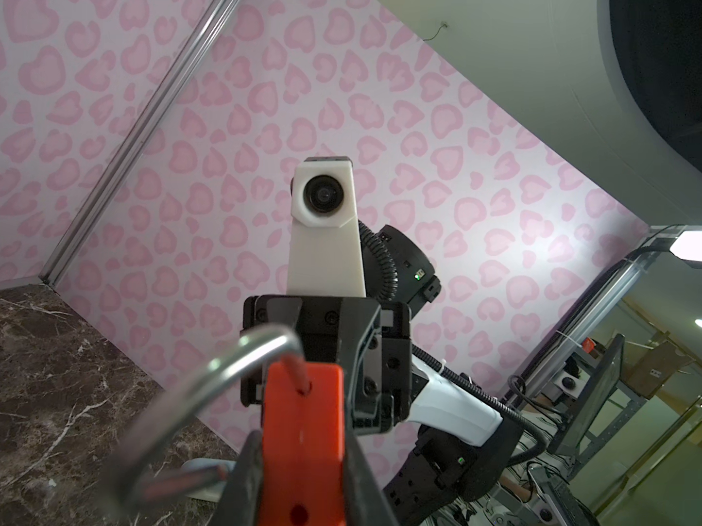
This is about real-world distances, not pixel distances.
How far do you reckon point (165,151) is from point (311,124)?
345 mm
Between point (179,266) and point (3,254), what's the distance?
331 mm
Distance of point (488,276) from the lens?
810 mm
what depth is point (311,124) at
740 mm
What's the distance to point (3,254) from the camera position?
541 mm
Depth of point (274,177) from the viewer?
741 mm
